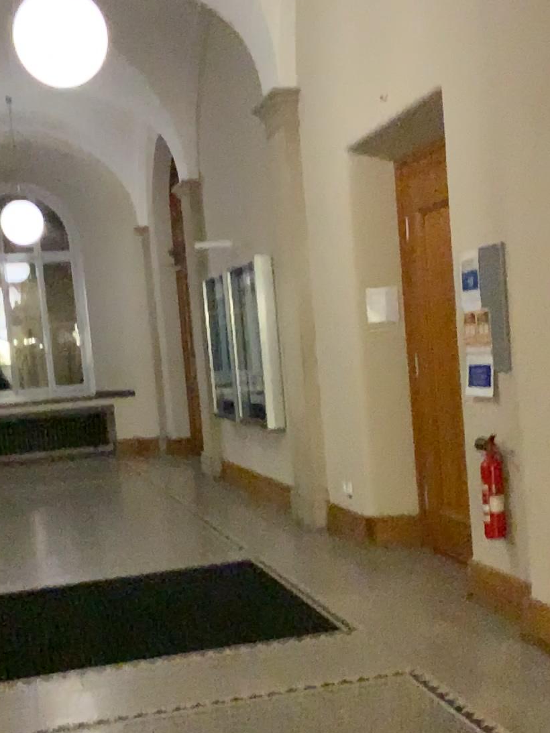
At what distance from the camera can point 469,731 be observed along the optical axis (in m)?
3.73

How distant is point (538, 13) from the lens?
172 inches

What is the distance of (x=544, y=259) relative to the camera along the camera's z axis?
449 centimetres

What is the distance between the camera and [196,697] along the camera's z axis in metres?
4.33

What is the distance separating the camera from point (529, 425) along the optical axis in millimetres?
4693
